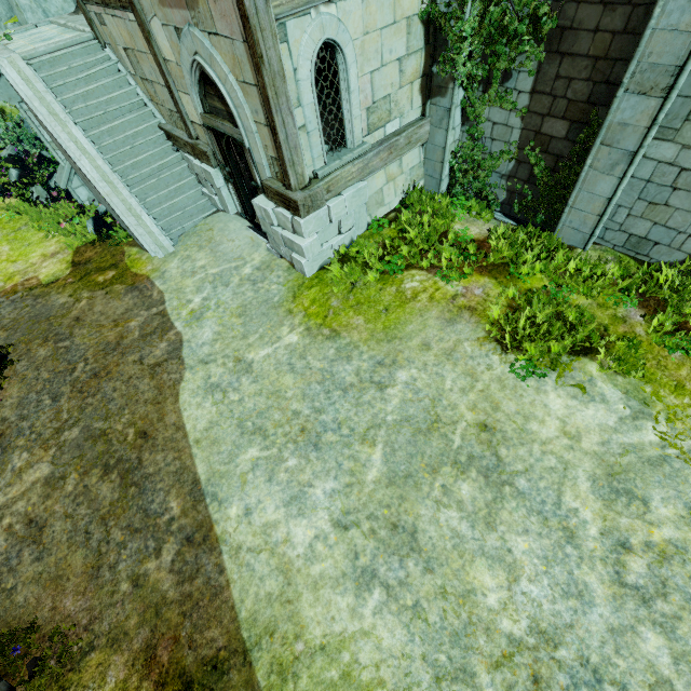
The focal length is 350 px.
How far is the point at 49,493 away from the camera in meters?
5.89

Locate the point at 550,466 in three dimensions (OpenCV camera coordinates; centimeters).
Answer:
(296, 176, 500)

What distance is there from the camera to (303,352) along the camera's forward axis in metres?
6.93

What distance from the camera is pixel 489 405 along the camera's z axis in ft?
18.6

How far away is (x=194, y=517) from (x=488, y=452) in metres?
4.67

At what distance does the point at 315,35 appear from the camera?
5.56 meters

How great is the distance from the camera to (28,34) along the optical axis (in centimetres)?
1127

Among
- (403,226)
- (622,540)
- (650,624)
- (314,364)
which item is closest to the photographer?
(650,624)

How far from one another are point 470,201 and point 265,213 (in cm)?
500

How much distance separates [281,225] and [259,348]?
9.05 feet

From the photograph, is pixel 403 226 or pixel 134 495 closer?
pixel 134 495

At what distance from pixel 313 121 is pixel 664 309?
7.10 metres

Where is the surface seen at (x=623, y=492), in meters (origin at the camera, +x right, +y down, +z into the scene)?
(3.71, 1.97, 4.61)

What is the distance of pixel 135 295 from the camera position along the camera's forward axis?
862cm

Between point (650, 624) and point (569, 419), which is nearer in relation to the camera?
point (650, 624)

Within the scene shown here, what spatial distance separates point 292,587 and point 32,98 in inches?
501

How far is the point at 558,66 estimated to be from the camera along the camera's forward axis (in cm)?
622

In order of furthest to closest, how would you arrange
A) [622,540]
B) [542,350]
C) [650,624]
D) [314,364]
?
[314,364], [542,350], [622,540], [650,624]

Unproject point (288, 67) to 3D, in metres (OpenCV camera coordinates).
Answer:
(-0.92, -4.49, 5.58)

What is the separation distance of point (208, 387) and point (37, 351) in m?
4.58

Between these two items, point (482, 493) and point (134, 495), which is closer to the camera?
point (482, 493)

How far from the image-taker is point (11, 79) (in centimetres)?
885

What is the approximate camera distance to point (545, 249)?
7.17 meters
